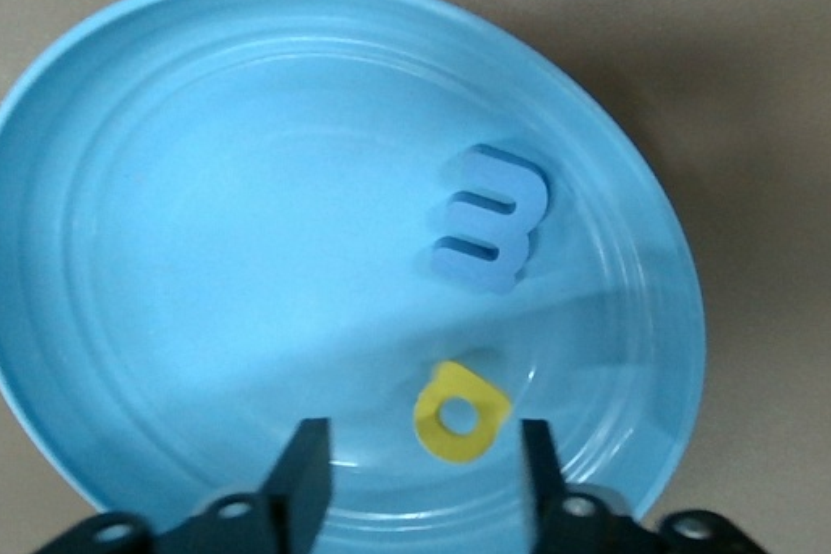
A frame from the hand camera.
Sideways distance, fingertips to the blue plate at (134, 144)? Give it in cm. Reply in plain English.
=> I'd say 7.7 cm to the left.
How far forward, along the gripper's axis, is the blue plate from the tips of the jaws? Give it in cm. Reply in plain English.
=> 0.8 cm more.
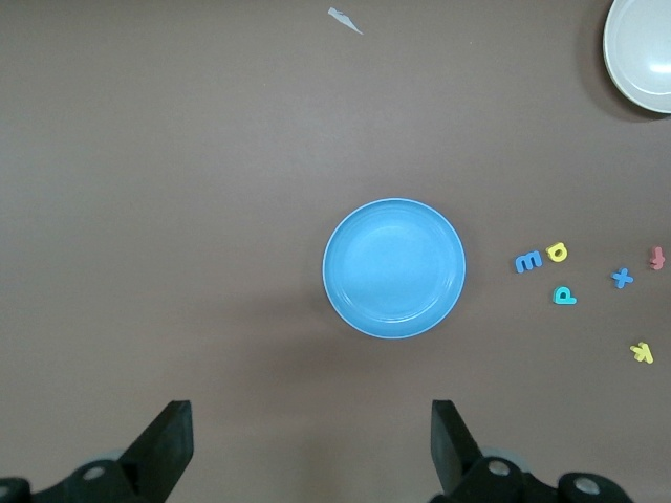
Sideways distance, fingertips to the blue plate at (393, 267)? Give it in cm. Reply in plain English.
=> I'd say 8.8 cm to the right.
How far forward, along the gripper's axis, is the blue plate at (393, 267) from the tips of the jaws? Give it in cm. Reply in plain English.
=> 41.7 cm more.
